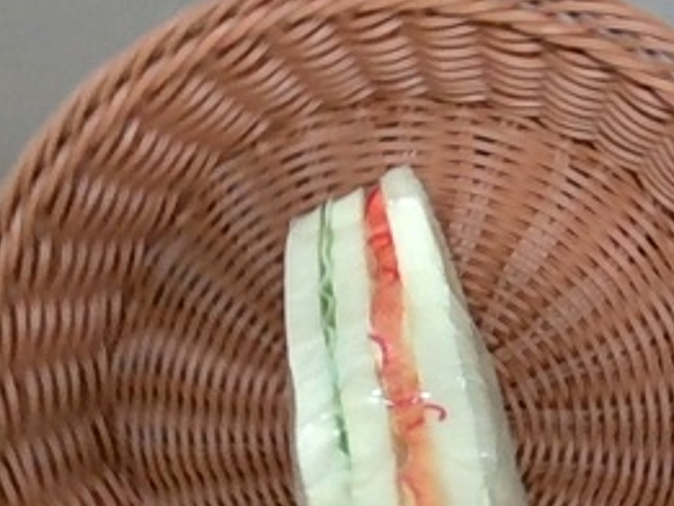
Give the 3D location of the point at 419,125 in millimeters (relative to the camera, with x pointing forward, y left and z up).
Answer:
(336, -28, 41)

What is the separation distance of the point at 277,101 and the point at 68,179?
0.223 feet

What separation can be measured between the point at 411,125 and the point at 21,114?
0.450ft

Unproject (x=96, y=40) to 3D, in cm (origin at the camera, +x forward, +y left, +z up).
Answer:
(36.2, 8.0, 7.1)

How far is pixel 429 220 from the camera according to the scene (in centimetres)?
30.0

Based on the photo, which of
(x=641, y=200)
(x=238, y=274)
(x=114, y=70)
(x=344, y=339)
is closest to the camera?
(x=344, y=339)

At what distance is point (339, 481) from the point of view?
25.7 centimetres

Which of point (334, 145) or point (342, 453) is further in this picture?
point (334, 145)

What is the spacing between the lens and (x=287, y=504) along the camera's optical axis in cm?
35.0

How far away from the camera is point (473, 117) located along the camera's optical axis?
1.089 ft

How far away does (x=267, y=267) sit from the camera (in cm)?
34.7

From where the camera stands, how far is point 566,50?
286mm

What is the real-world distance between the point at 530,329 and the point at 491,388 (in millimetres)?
37

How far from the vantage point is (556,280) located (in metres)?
0.326

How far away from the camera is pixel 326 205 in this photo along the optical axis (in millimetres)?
322

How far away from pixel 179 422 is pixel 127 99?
0.118 meters

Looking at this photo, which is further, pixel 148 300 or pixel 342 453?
pixel 148 300

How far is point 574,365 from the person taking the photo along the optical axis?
0.328 meters

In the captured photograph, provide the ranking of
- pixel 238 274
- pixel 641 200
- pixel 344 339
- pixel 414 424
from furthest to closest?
pixel 238 274 > pixel 641 200 > pixel 344 339 > pixel 414 424

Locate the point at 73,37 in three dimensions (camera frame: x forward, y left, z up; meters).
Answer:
(0.364, 0.088, 0.072)

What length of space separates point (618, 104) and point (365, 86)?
82 mm

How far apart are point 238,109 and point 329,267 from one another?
0.062 m

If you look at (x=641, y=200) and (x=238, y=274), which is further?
(x=238, y=274)
